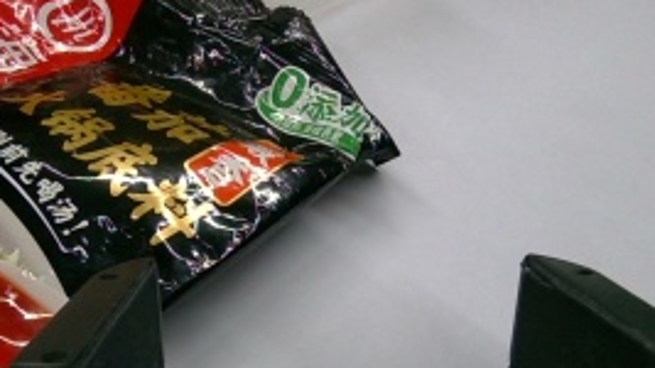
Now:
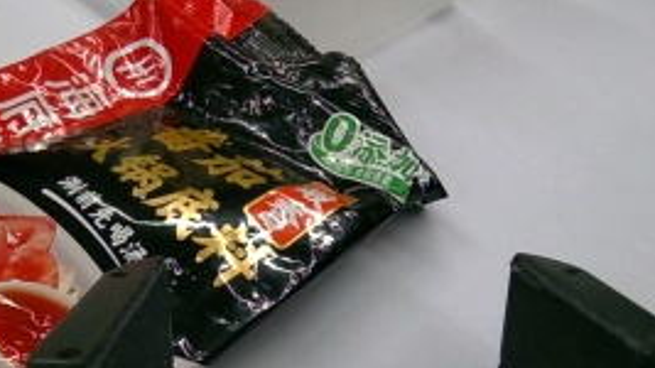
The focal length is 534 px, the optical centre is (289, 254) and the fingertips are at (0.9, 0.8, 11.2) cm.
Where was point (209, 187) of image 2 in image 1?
[148, 142]
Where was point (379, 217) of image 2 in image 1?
[327, 174]
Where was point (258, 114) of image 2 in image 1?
[204, 69]
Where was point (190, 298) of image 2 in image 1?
[124, 256]
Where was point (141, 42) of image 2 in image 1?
out of view
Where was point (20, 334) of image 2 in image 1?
out of view
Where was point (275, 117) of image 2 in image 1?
[221, 72]
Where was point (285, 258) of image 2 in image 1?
[229, 216]
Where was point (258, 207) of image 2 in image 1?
[200, 162]
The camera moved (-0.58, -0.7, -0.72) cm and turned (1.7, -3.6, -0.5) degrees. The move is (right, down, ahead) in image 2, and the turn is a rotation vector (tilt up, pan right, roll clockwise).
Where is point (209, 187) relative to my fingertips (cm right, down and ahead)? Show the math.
Match in image 1: (148, 142)
Lens distortion: small
Corrected for the turn = (148, 142) rotated by (-1.7, 3.6, 0.5) degrees = (185, 159)
Disparity in y = 159 - 187 = -28 px
Pixels from centre = 159 - 254 = -95 px
Depth = (focal length * move down - pixels from centre * move ahead) / disparity = (534 * (-0.7) - (-95) * (-0.72)) / (-28) = (-373.8 - 68.4) / (-28) = -442.2 / (-28) = 15.8 cm
Right of the camera = (x - centre x) * depth / focal length = (209 - 289) * 15.8 / 534 = -2.4 cm
Down from the camera = (y - centre y) * depth / focal length = (187 - 254) * 15.8 / 534 = -2.0 cm
Offset = (right, down, depth) - fingertips = (-2.4, -2.0, 15.8) - (0.9, 0.8, 11.2) = (-3.3, -2.8, 4.6) cm
Is that point where the fingertips would close? no
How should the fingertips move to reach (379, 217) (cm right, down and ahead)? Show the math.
Match in image 1: (327, 174)
Lens distortion: small
Corrected for the turn = (327, 174) rotated by (-1.7, 3.6, 0.5) degrees = (361, 190)
Disparity in y = 190 - 217 = -27 px
Pixels from centre = 190 - 254 = -64 px
Depth = (focal length * move down - pixels from centre * move ahead) / disparity = (534 * (-0.7) - (-64) * (-0.72)) / (-27) = (-373.8 - 46.08) / (-27) = -419.88 / (-27) = 15.6 cm
Right of the camera = (x - centre x) * depth / focal length = (379 - 289) * 15.6 / 534 = 2.6 cm
Down from the camera = (y - centre y) * depth / focal length = (217 - 254) * 15.6 / 534 = -1.1 cm
Offset = (right, down, depth) - fingertips = (2.6, -1.1, 15.6) - (0.9, 0.8, 11.2) = (1.7, -1.9, 4.4) cm
Is that point where the fingertips would close? no
